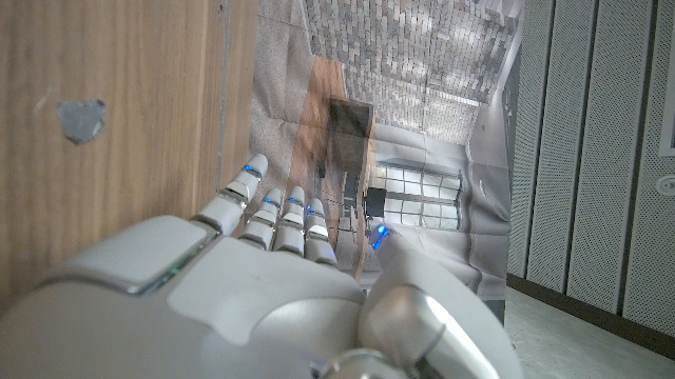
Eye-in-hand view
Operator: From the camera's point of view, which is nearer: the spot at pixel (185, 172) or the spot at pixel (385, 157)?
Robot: The spot at pixel (185, 172).
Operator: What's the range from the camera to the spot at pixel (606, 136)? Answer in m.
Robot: 1.056 metres.
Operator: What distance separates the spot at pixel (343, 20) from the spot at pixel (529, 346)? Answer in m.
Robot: 1.192 metres.
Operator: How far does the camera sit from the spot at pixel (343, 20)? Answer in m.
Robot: 0.613 metres.
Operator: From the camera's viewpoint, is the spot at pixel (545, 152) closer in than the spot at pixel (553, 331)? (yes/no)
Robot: No.
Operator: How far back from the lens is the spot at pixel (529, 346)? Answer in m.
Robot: 0.857 metres.
